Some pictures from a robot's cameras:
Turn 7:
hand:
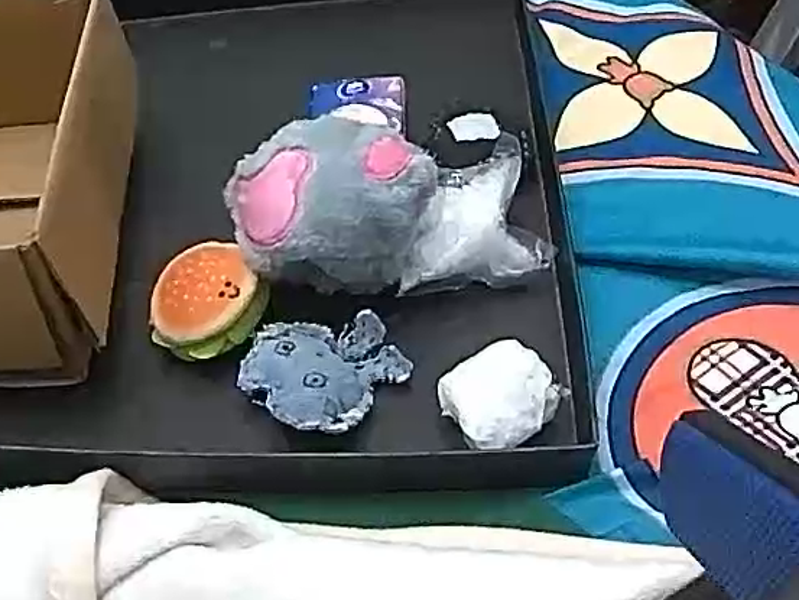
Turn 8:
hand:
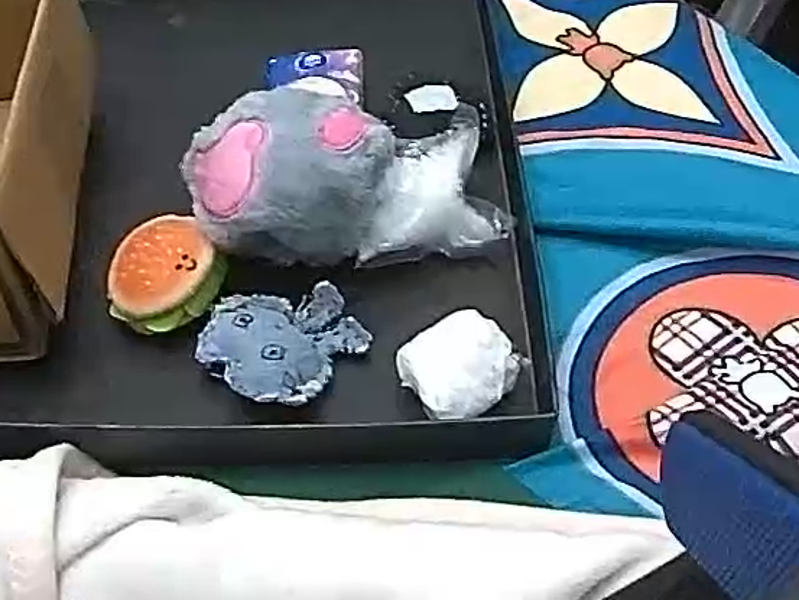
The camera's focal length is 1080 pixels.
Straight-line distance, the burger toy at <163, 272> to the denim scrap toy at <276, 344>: 0.058 m.
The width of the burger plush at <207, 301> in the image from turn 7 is 0.047 m.
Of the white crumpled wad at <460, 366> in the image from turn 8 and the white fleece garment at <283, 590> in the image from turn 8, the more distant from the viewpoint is the white crumpled wad.
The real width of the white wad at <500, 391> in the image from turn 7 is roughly 0.043 m.
